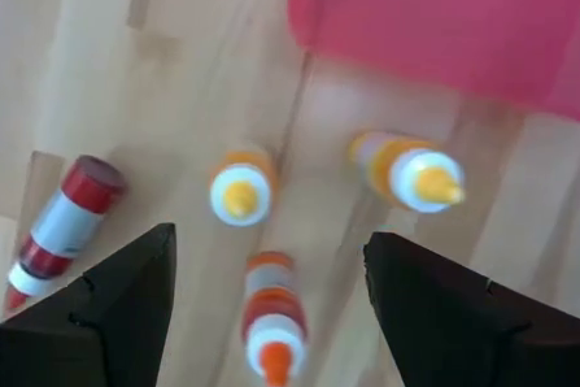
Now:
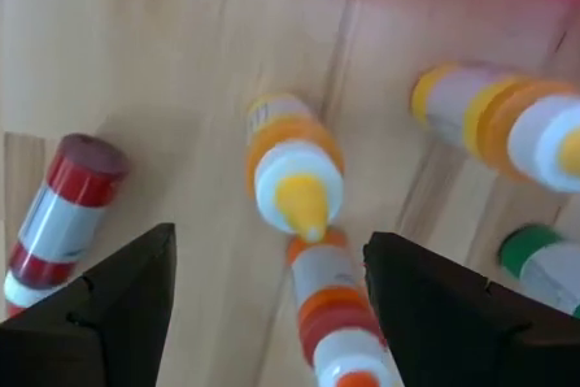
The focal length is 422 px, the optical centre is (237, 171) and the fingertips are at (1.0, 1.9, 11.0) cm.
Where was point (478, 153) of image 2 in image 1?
[380, 190]
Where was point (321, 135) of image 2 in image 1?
[275, 174]
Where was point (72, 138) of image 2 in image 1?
[85, 158]
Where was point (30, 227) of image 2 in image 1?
[41, 225]
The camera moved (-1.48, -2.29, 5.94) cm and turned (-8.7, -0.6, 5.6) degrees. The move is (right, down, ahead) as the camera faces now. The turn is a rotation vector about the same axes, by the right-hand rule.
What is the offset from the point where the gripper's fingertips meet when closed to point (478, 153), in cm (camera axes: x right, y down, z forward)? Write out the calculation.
Match in image 1: (380, 190)
Lens distortion: small
With the camera's turn undone = (380, 190) rotated by (8.7, 0.6, -5.6) degrees = (384, 111)
Parallax in x = 384 - 478 = -94 px
Pixels from centre = 384 - 237 = 147 px
Depth = (focal length × move right - pixels from centre × move ahead) / parallax = (422 × (-1.48) - 147 × 5.94) / (-94) = (-624.56 - 873.18) / (-94) = -1497.74 / (-94) = 15.9 cm
Right of the camera = (x - centre x) × depth / focal length = (478 - 237) × 15.9 / 422 = 9.1 cm
Down from the camera = (y - centre y) × depth / focal length = (153 - 171) × 15.9 / 422 = -0.7 cm
Offset = (right, down, depth) - fingertips = (9.1, -0.7, 15.9) - (1.0, 1.9, 11.0) = (8.1, -2.6, 4.9) cm
Would closing now pinch that exact spot? no
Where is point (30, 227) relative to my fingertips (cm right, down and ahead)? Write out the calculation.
Match in image 1: (41, 225)
Lens distortion: small
With the camera's turn undone = (41, 225) rotated by (8.7, 0.6, -5.6) degrees = (51, 179)
Parallax in y = 179 - 227 = -48 px
Pixels from centre = 179 - 171 = 8 px
Depth = (focal length × move down - pixels from centre × move ahead) / parallax = (422 × (-2.29) - 8 × 5.94) / (-48) = (-966.38 - 47.52) / (-48) = -1013.9 / (-48) = 21.1 cm
Right of the camera = (x - centre x) × depth / focal length = (30 - 237) × 21.1 / 422 = -10.4 cm
Down from the camera = (y - centre y) × depth / focal length = (227 - 171) × 21.1 / 422 = 2.8 cm
Offset = (right, down, depth) - fingertips = (-10.4, 2.8, 21.1) - (1.0, 1.9, 11.0) = (-11.4, 0.9, 10.1) cm
Would closing now pinch that exact spot? no
